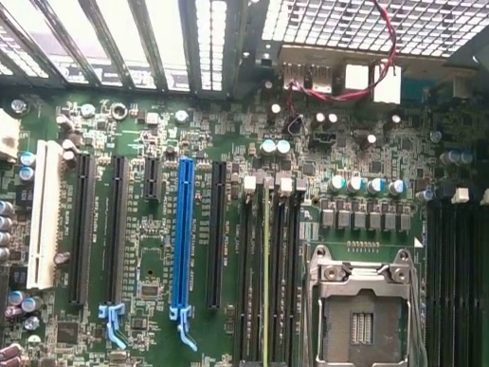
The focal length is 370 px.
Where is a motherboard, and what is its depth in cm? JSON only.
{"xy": [197, 251], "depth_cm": 23.7}
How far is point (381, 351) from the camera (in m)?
0.240
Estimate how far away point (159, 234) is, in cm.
23.5
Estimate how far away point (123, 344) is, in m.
0.214
